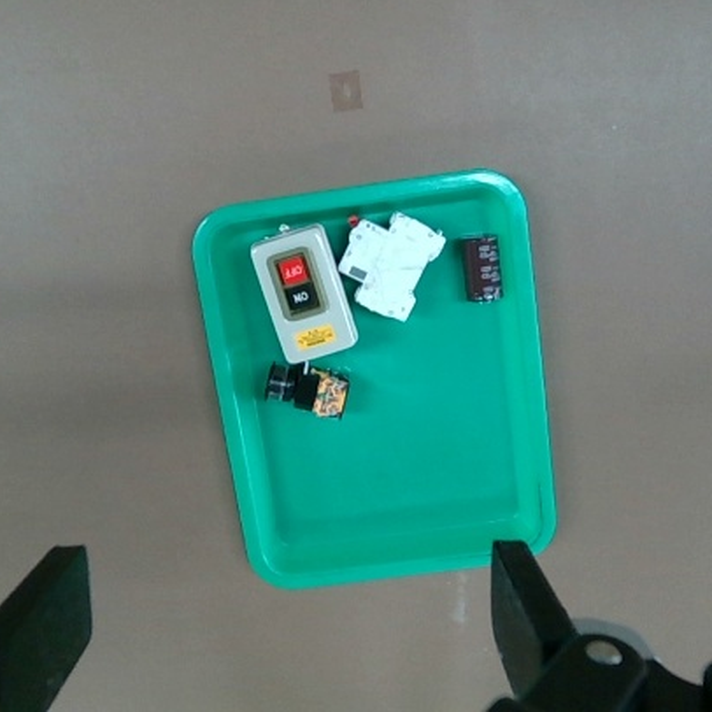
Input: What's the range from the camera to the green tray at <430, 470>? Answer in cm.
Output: 58.9
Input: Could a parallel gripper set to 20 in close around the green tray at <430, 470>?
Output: Yes.
